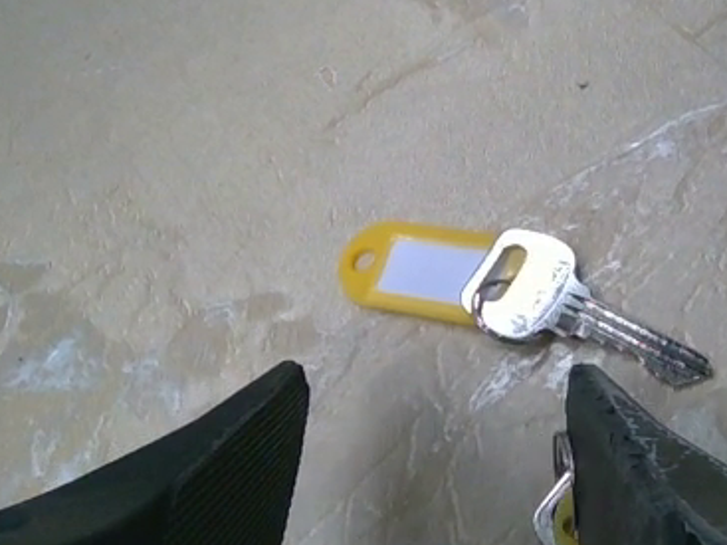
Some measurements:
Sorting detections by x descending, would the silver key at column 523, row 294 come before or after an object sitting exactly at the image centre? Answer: before
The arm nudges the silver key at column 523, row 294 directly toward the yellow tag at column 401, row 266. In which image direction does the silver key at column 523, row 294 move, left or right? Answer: left
